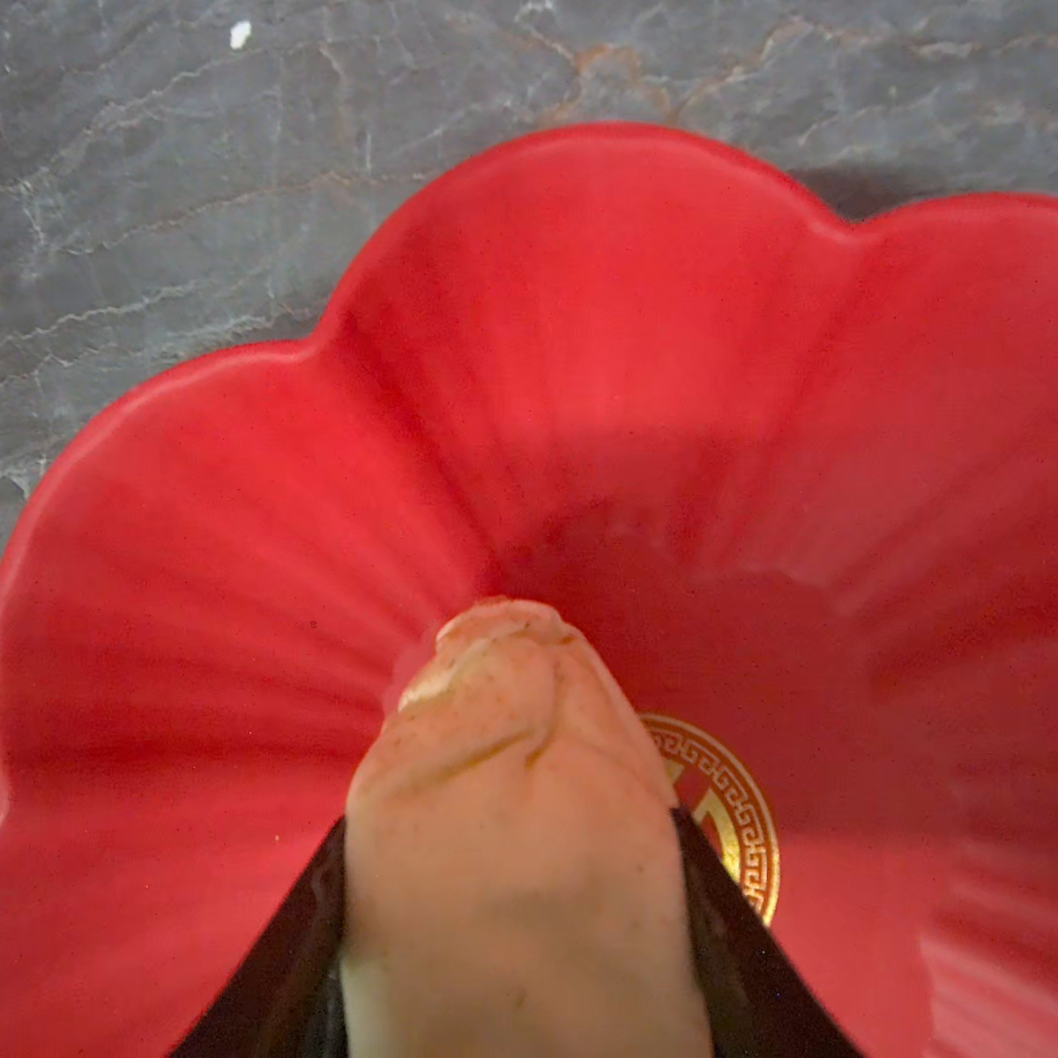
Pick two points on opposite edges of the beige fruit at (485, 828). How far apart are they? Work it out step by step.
Actual size ≈ 4.2 cm
Opposite edges: (347, 828), (674, 828)
Size in the image = 674 - 347 = 327 px
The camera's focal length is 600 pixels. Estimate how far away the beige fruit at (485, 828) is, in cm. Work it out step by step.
Distance = focal length · actual size / size in the image = 600 · 4.2 / 327 = 7.7 cm
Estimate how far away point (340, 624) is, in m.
0.132
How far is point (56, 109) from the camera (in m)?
0.162
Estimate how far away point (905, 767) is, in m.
0.131
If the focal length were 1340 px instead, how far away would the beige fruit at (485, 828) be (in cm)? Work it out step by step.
Distance = focal length · actual size / size in the image = 1340 · 4.2 / 327 = 17.2 cm
